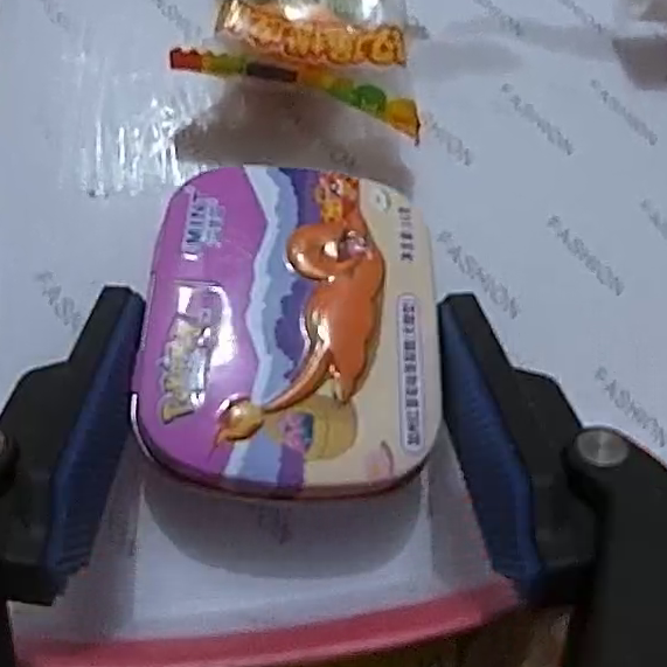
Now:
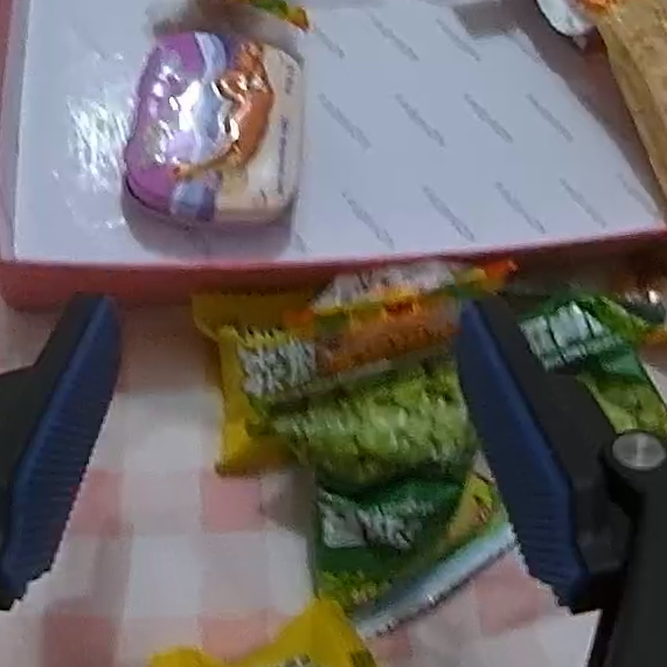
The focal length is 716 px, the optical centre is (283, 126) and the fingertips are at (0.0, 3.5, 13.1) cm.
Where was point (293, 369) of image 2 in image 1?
out of view
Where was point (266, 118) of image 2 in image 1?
[377, 308]
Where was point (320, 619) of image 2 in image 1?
out of view
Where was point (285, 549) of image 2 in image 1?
out of view
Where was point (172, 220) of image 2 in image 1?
[228, 498]
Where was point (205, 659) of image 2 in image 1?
out of view
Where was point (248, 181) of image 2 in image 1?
[357, 427]
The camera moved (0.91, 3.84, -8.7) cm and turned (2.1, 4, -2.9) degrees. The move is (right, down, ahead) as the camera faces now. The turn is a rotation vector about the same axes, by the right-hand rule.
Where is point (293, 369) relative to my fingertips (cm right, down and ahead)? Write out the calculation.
Same point in image 1: out of view, so can't triangulate
Depth ≈ 15.5 cm
Right of the camera ≈ 0.2 cm
Down from the camera ≈ 5.5 cm
Offset = (right, down, depth) − fingertips = (0.2, 5.5, 15.5) − (0.0, 3.5, 13.1) = (0.2, 2.0, 2.4) cm
Is that point where the fingertips would close? no
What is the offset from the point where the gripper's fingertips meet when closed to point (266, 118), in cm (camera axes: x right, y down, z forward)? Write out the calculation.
Same point in image 1: (377, 308)
Lens distortion: small
Without the rotation = (377, 308) rotated by (-2.1, -4, 2.9) degrees = (317, 338)
Disparity in y = 338 − 118 = 220 px
Pixels from centre = 338 − 126 = 212 px
Depth = (focal length × move down − pixels from centre × move ahead) / disparity = (716 × 3.84 − 212 × (-8.7)) / 220 = (2749.44 − (-1844.4)) / 220 = 4593.84 / 220 = 20.9 cm
Right of the camera = (x − centre x) × depth / focal length = (266 − 283) × 20.9 / 716 = -0.5 cm
Down from the camera = (y − centre y) × depth / focal length = (118 − 126) × 20.9 / 716 = -0.2 cm
Offset = (right, down, depth) − fingertips = (-0.5, -0.2, 20.9) − (0.0, 3.5, 13.1) = (-0.5, -3.7, 7.8) cm
Is that point where the fingertips would close? no
